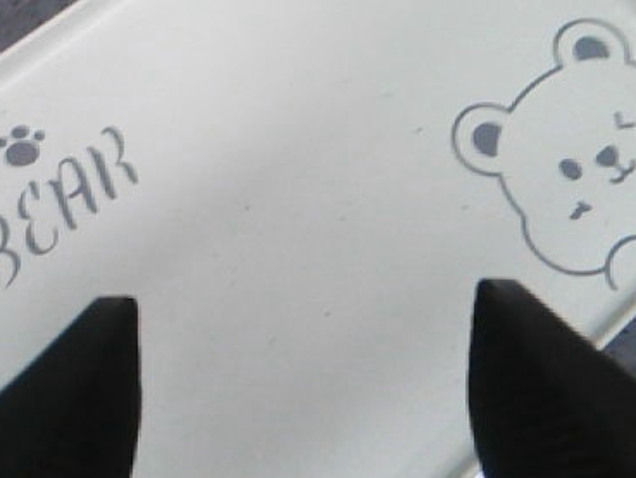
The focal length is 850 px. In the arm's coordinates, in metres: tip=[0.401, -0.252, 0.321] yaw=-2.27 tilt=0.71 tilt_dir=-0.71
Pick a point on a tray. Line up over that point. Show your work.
Tray: pixel (376, 92)
Going straight down, the gripper lands at: (276, 398)
Gap right in the picture: about 0.044 m
Gap up in the picture: about 0.136 m
Picture right, in the arm's axes = (cos(yaw), sin(yaw)) = (cos(-2.27), sin(-2.27)) = (-0.644, -0.765)
Picture up, in the arm's axes = (-sin(yaw), cos(yaw)) = (0.765, -0.644)
Move = gap right * picture right + gap up * picture up = 0.044 * (-0.644, -0.765) + 0.136 * (0.765, -0.644) = (0.076, -0.121) m
Goal = tip + move = (0.401, -0.252) + (0.076, -0.121) = (0.477, -0.373) m
Length of the move = sqrt(0.076^2 + (-0.121)^2) = 0.143 m
Lined up before the move (within 0.02 m)? 0.143 >= 0.02, so no
